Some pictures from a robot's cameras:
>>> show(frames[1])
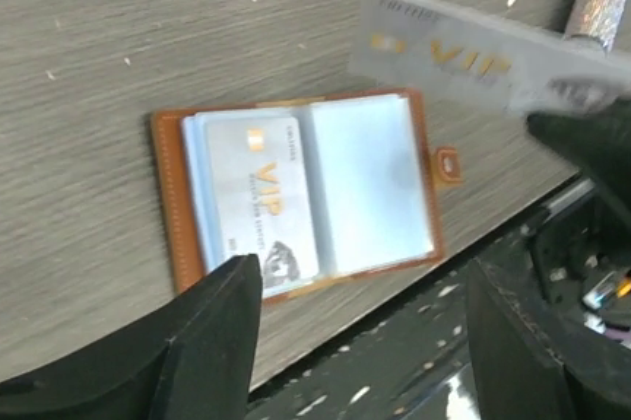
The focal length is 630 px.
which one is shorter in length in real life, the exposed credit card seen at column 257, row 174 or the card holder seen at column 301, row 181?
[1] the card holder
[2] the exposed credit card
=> [2]
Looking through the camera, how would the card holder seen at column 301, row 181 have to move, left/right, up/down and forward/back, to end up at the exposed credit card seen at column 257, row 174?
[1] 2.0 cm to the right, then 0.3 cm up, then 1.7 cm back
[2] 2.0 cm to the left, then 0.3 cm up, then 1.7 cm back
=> [2]
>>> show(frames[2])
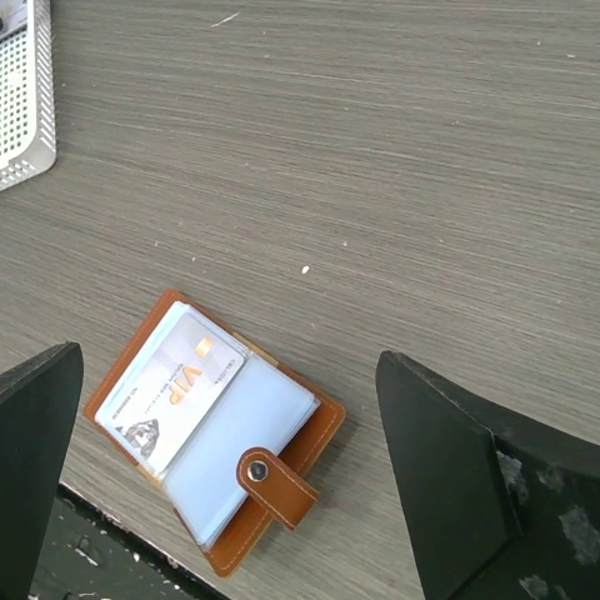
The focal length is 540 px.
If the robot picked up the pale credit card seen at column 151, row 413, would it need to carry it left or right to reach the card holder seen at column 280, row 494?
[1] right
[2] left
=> [1]
